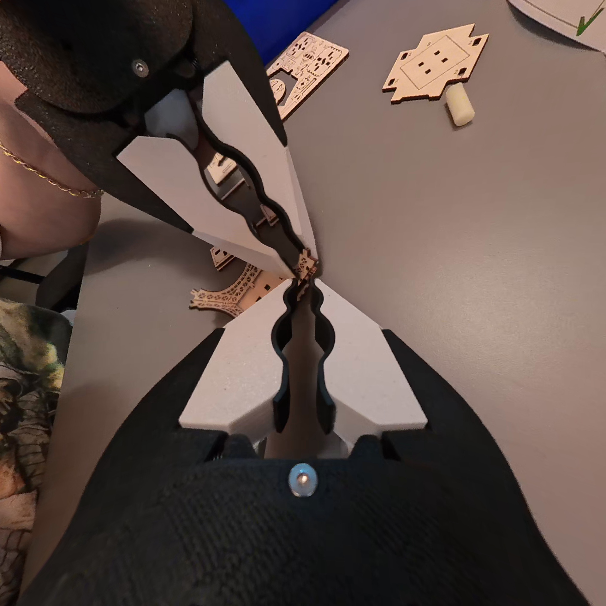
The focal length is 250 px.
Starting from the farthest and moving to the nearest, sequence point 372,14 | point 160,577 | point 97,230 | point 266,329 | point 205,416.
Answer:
point 97,230 > point 372,14 > point 266,329 > point 205,416 > point 160,577

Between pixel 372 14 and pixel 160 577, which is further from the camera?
pixel 372 14

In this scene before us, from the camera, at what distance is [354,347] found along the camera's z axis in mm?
86

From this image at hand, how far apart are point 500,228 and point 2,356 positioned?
428mm

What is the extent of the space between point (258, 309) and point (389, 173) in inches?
5.14

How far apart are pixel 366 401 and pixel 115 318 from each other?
11.62 inches

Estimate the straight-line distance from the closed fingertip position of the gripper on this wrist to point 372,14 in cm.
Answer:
25.8

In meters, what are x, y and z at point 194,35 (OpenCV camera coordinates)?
(-0.045, -0.111, 0.106)

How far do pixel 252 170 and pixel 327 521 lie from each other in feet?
0.455

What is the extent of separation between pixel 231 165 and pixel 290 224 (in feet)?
0.521

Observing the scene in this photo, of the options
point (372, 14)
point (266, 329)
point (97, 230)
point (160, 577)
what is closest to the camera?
point (160, 577)

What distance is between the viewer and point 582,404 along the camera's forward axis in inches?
3.75

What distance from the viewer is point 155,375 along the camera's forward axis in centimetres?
21.3

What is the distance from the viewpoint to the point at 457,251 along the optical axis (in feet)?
0.434

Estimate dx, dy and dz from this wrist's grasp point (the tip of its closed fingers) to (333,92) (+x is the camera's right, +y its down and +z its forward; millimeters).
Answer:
(26, -165, 65)

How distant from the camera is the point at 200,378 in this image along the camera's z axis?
7.5 centimetres

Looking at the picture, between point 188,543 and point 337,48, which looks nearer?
point 188,543

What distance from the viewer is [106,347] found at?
260 mm

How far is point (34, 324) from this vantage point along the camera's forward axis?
298mm

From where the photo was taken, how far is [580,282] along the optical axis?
4.17 inches

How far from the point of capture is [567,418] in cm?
9.6

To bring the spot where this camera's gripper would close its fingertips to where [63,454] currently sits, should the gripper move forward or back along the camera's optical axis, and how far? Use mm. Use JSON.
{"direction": "forward", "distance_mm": 84}

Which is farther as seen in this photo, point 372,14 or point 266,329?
point 372,14

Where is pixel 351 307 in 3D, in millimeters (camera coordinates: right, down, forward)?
(20, 2, 107)

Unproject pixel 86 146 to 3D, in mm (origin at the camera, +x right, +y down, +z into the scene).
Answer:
(-88, -64, 104)

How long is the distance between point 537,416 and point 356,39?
307 mm

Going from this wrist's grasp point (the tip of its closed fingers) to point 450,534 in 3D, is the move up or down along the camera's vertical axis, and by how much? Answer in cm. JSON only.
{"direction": "down", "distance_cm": 5.4}
